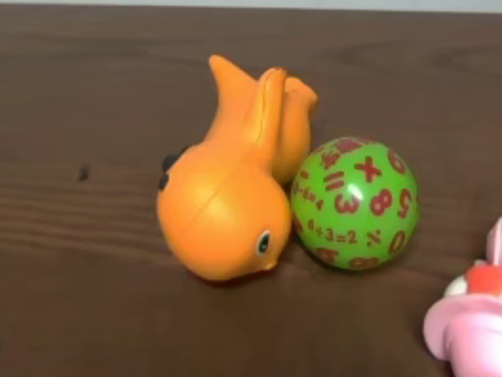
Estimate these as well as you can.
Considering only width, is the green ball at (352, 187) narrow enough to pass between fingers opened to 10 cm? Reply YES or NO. YES.
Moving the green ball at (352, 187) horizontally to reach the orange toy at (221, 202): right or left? Left.
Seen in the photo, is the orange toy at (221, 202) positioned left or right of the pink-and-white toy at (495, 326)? Left.
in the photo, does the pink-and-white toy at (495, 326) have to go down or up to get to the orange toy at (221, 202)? Up.
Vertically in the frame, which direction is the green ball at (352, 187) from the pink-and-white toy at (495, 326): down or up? Up.
